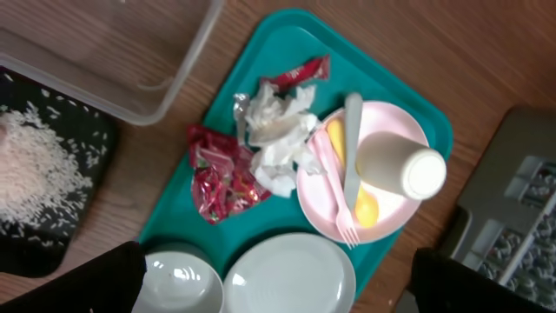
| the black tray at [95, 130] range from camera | 30 cm |
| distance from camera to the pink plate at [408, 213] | 39 cm |
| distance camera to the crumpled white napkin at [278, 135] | 29 cm |
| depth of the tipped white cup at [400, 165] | 29 cm |
